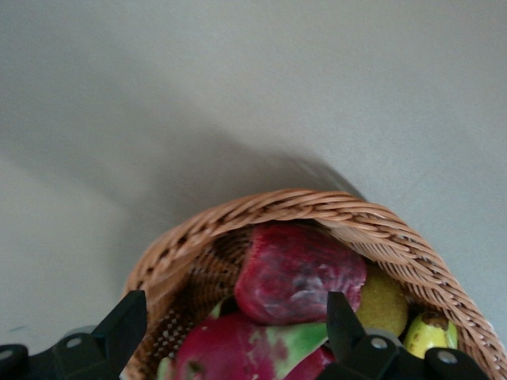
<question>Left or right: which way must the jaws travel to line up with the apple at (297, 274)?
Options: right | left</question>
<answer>right</answer>
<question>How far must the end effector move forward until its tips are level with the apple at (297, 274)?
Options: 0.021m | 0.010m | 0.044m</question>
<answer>0.021m</answer>
